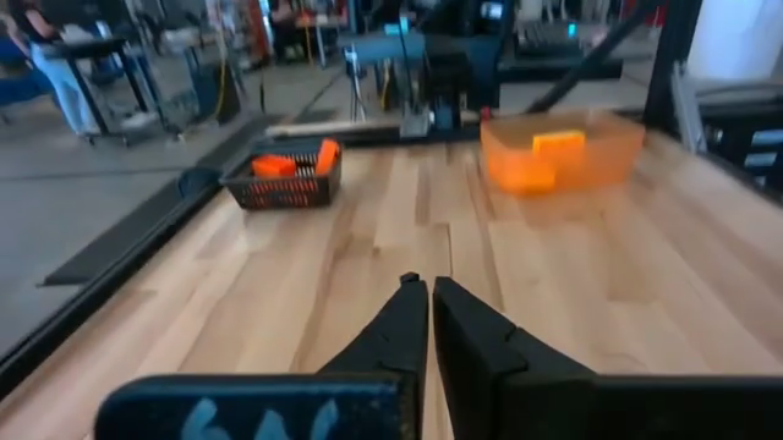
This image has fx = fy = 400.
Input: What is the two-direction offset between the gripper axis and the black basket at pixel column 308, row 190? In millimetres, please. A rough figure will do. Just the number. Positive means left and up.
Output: [127, -84]
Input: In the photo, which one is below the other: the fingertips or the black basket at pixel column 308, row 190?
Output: the fingertips
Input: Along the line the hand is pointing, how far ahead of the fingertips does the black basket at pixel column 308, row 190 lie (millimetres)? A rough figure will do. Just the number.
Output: 419
